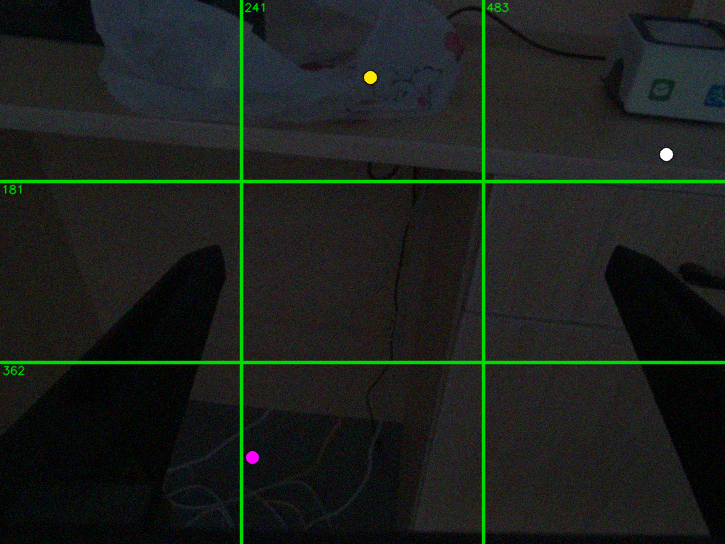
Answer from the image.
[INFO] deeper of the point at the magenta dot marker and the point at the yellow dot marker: the point at the magenta dot marker
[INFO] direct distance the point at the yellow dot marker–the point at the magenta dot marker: 99.8 cm
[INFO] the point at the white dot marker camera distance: 34.1 cm
